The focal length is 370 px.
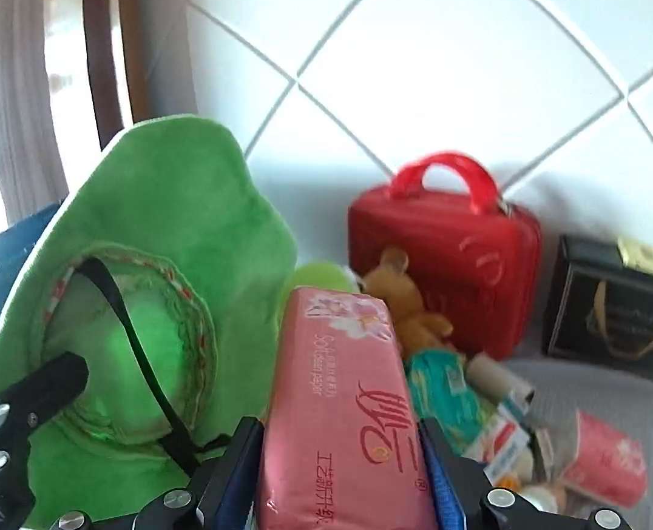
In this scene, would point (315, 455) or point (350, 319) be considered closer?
point (315, 455)

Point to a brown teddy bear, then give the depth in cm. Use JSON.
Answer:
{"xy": [402, 302], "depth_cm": 47.1}

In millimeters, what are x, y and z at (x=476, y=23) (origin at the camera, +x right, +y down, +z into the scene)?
(231, -402, 479)

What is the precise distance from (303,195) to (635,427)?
2.446ft

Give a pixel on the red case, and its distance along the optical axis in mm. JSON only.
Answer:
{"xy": [445, 260], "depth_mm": 491}

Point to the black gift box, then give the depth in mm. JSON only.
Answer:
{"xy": [629, 307], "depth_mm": 413}

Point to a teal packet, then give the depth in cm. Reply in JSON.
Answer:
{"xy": [438, 393], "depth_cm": 37.2}

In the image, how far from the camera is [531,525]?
53 millimetres

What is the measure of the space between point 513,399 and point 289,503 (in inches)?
16.22

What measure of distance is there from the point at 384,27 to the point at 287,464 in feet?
2.218

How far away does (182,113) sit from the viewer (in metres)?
0.860

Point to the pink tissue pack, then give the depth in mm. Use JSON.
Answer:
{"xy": [348, 435], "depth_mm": 94}

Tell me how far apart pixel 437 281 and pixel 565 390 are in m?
0.254

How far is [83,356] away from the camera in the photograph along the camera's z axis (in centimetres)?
13.4

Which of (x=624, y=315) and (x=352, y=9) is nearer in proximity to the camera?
(x=624, y=315)

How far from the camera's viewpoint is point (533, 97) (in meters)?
0.487

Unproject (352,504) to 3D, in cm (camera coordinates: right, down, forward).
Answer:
(0.6, 5.6, 7.4)

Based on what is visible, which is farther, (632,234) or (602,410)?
(632,234)

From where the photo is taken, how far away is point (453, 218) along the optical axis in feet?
1.569

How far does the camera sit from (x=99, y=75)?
2.497 feet

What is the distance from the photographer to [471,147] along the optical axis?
577 millimetres

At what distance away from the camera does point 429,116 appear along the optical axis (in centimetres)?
59.2
